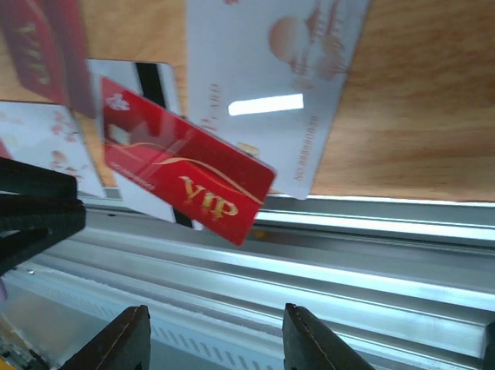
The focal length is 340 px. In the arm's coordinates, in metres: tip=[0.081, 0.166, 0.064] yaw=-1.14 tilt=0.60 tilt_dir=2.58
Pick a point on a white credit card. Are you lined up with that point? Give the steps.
White credit card: pixel (151, 81)
Going straight down, the gripper lands at: (294, 195)
Gap right in the image ~ -0.063 m
Gap up in the image ~ 0.033 m
Image right, in the arm's axes = (cos(yaw), sin(yaw)) = (cos(-1.14), sin(-1.14)) = (0.418, -0.909)
Image up, in the arm's axes = (-sin(yaw), cos(yaw)) = (0.909, 0.418)
Move = gap right * image right + gap up * image up = -0.063 * (0.418, -0.909) + 0.033 * (0.909, 0.418) = (0.004, 0.071) m
Goal = tip + move = (0.081, 0.166) + (0.004, 0.071) = (0.085, 0.237) m
Length of the move = sqrt(0.004**2 + 0.071**2) = 0.071 m
Lined up (within 0.02 m)? 0.071 >= 0.02, so no
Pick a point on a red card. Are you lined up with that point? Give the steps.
Red card: pixel (217, 185)
Going straight down, the gripper lands at: (294, 195)
Gap right in the image ~ -0.033 m
Gap up in the image ~ -0.008 m, ignoring height (the point only appears above the landing spot because of the viewpoint)
Image right, in the arm's axes = (cos(yaw), sin(yaw)) = (cos(-1.14), sin(-1.14)) = (0.418, -0.909)
Image up, in the arm's axes = (-sin(yaw), cos(yaw)) = (0.909, 0.418)
Move = gap right * image right + gap up * image up = -0.033 * (0.418, -0.909) + (-0.008) * (0.909, 0.418) = (-0.021, 0.027) m
Goal = tip + move = (0.081, 0.166) + (-0.021, 0.027) = (0.060, 0.193) m
Length of the move = sqrt((-0.021)**2 + 0.027**2) = 0.034 m
Lined up (within 0.02 m)? 0.034 >= 0.02, so no
